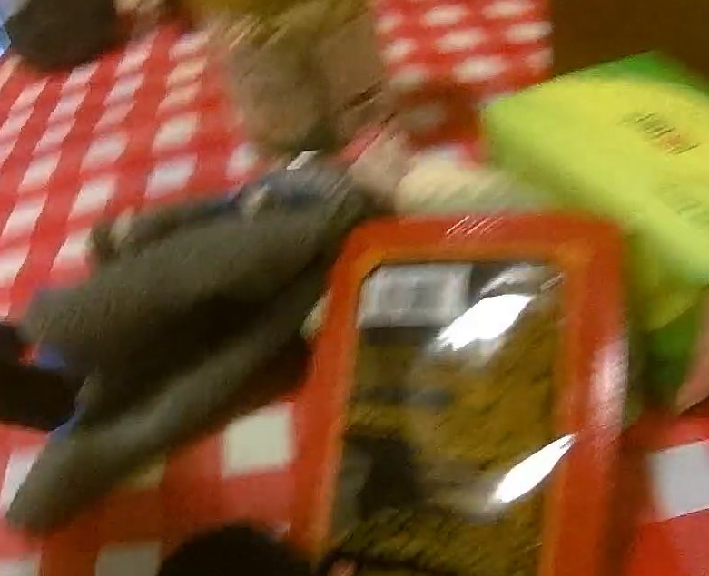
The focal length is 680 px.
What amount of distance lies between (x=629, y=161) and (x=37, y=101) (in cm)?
53.2

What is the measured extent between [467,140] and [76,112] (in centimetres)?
32.9

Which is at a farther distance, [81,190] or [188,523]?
[81,190]

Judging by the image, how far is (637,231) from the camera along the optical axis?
0.705ft

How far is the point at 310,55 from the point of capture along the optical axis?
1.109 feet

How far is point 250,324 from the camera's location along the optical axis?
0.270 m

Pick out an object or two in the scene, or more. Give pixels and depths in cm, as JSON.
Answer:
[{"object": "grey sock", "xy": [176, 297], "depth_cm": 24.9}, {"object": "red snack packet", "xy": [466, 432], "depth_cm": 20.8}]

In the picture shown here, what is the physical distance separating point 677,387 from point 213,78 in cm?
42.1

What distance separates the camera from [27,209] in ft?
1.415

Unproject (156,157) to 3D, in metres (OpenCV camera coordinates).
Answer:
(-0.132, -0.093, 0.445)

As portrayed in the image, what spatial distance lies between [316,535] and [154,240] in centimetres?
13.4

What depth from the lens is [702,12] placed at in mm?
283

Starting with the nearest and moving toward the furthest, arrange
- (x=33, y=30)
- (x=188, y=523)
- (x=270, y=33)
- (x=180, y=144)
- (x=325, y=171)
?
1. (x=188, y=523)
2. (x=325, y=171)
3. (x=270, y=33)
4. (x=180, y=144)
5. (x=33, y=30)

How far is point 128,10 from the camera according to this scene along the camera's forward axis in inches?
27.49

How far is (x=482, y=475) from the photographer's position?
0.202 metres

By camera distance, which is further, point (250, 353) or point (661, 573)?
point (250, 353)

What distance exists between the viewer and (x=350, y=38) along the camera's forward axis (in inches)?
13.47

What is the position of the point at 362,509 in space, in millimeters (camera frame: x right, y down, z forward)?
(3, 73, 216)
